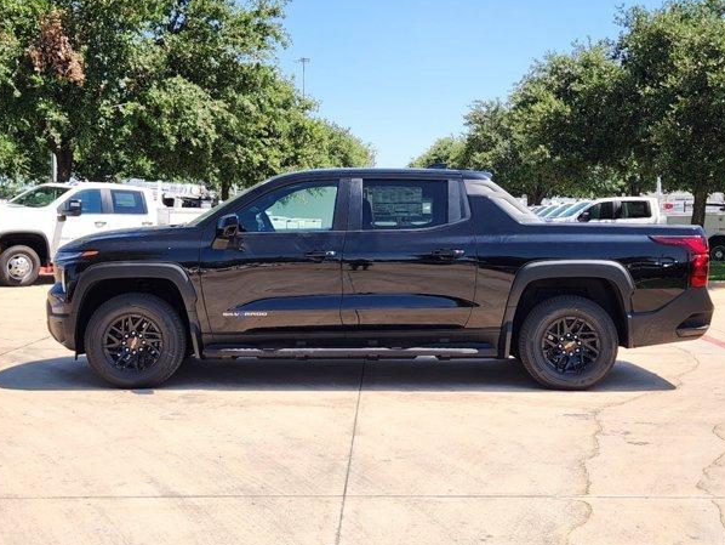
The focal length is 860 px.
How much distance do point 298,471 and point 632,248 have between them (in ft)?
11.6

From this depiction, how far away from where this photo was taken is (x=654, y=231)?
711cm

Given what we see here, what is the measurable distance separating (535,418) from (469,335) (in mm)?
1048

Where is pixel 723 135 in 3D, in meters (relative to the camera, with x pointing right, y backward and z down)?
(7.59, -18.13, -2.88)

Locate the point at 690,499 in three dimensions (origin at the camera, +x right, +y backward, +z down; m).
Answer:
(1.73, -4.54, 1.20)

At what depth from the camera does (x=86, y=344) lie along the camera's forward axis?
281 inches

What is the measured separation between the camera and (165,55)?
856 inches

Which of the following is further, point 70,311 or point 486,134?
point 486,134

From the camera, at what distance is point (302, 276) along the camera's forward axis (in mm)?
6998

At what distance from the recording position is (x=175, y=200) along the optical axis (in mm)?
38376

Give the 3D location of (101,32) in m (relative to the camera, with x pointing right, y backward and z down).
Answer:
(-5.98, -19.92, -5.50)

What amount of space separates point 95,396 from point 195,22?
1798cm

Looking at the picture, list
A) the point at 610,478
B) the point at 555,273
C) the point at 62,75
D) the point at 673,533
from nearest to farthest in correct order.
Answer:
the point at 673,533, the point at 610,478, the point at 555,273, the point at 62,75

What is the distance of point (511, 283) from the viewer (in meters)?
6.98

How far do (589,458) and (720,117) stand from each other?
582 inches

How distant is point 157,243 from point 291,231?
110 cm

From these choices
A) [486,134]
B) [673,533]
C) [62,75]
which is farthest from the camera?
[486,134]

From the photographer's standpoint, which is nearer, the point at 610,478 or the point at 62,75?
the point at 610,478

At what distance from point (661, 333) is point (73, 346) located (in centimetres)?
488

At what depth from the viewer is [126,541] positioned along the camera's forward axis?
3.98m

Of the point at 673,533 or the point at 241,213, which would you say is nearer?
the point at 673,533

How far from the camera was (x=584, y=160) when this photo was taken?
76.9 feet

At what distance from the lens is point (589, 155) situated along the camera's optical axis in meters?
23.2
